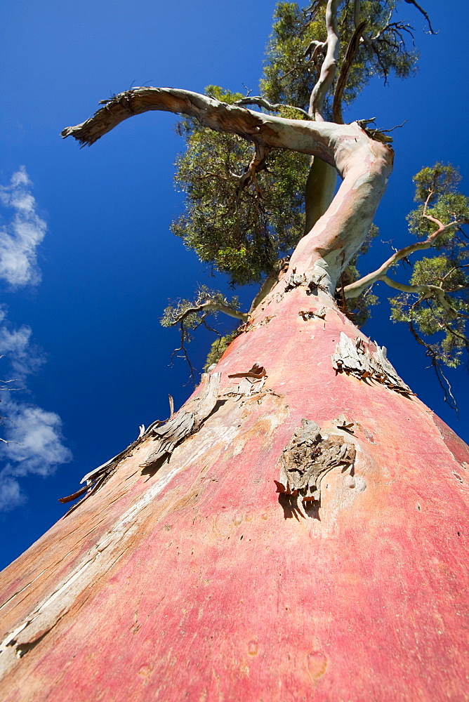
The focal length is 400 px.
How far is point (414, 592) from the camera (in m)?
1.071
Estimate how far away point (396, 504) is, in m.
1.205
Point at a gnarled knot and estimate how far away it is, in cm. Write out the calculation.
Location: (310, 462)
Opposite edges: (288, 495), (331, 434)
Size in pixels = √((331 - 288)² + (495 - 434)²) = 75 px
Real size ≈ 24.0 cm
Distance from the camera = focal length · real size / size in pixels = 400 · 24.0 / 75 = 128.0 cm
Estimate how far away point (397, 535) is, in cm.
114.6
